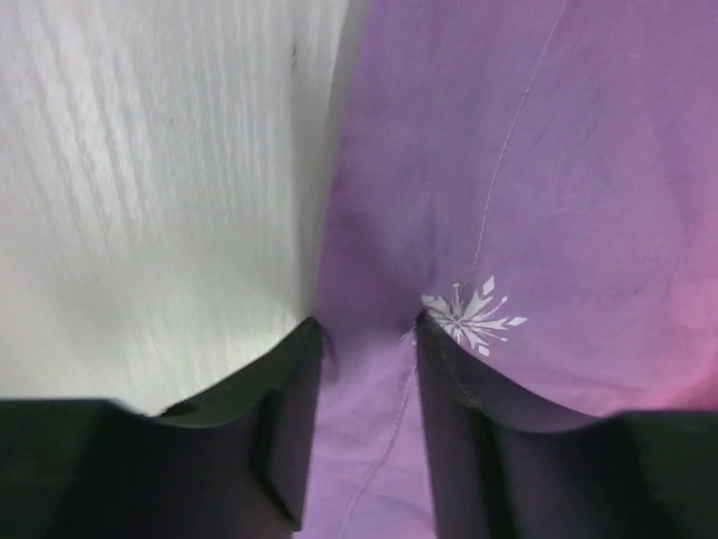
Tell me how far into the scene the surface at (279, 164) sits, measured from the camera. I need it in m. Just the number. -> 0.111
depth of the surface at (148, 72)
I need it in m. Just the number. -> 0.094
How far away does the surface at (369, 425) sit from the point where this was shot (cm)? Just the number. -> 17.4
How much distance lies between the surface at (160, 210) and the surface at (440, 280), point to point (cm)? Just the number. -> 8.5
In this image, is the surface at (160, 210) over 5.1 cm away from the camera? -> Yes
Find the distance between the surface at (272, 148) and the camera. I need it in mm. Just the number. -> 108
